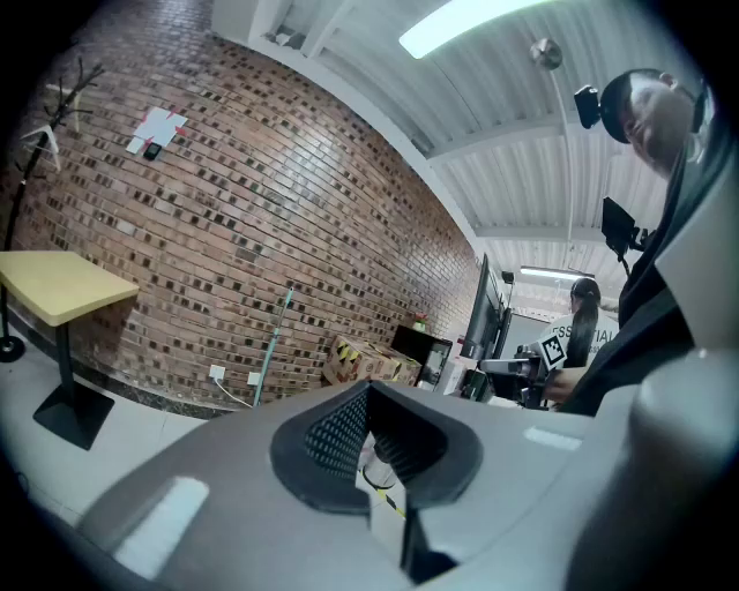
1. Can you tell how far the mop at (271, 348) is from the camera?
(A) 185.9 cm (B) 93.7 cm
(B) 93.7 cm
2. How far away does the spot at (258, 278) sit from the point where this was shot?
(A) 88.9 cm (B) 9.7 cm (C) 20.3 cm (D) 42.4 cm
(A) 88.9 cm
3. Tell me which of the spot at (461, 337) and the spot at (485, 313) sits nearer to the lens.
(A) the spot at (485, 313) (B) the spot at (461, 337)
(A) the spot at (485, 313)
